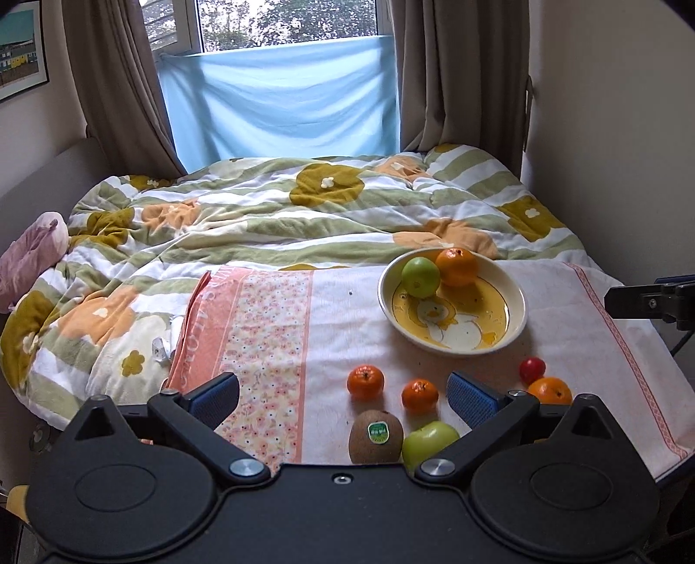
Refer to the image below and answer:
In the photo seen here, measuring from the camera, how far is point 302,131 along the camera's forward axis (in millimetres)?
1442

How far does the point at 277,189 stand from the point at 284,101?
63.0 cm

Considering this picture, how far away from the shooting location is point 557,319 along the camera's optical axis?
392 mm

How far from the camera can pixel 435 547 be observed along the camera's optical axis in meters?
0.04

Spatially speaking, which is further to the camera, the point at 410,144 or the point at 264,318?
the point at 410,144

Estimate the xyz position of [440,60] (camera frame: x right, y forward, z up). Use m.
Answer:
(0.387, 0.969, 0.947)

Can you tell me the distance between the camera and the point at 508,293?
41.1 centimetres

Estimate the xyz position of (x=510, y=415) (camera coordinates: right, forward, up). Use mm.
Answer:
(48, 80, -33)

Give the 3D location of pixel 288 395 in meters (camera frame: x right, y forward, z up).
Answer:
(-0.060, 0.344, -0.105)

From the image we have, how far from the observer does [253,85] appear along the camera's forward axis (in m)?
1.27

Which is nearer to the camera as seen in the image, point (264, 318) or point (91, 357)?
point (264, 318)

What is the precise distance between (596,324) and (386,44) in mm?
1453

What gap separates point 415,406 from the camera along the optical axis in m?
0.30

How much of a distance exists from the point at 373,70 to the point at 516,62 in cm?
67.9

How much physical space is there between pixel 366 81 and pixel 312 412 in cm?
151.5

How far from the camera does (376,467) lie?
0.06m

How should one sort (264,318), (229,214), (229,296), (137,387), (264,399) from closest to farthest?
(264,399), (264,318), (229,296), (137,387), (229,214)

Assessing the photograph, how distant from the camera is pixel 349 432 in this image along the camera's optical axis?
0.31 meters

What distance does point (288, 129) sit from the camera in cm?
143.3

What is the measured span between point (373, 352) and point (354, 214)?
654 mm

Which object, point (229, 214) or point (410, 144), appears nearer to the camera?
point (229, 214)

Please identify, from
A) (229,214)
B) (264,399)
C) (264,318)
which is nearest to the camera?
(264,399)

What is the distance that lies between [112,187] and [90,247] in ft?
1.36
